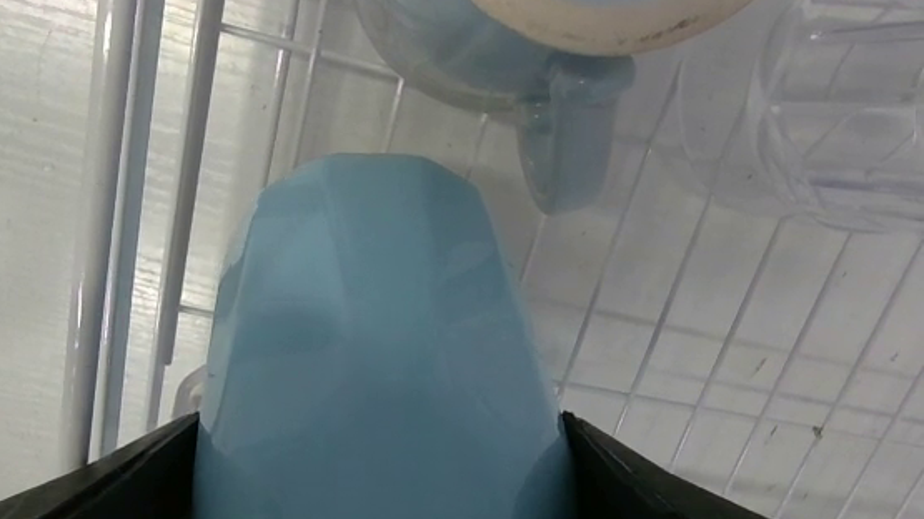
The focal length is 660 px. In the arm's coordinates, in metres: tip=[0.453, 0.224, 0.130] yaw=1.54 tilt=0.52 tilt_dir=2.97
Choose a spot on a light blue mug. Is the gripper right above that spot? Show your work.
Light blue mug: at (427, 29)
Where the gripper would land: (381, 431)
Offset right in the image ≈ 0.011 m
Offset up in the image ≈ 0.084 m
Image right, in the arm's axes = (cos(yaw), sin(yaw)) = (cos(1.54), sin(1.54)) = (0.031, 1.000)
Image up, in the arm's axes = (-sin(yaw), cos(yaw)) = (-1.000, 0.031)
Move = offset right × image right + offset up × image up = 0.011 × (0.031, 1.000) + 0.084 × (-1.000, 0.031) = (-0.084, 0.014) m
New position = tip + move = (0.453, 0.224) + (-0.084, 0.014) = (0.369, 0.238) m
Distance to move = √((-0.084)² + 0.014²) = 0.085 m
Lined up (within 0.02 m)? 0.085 ≥ 0.02, so no
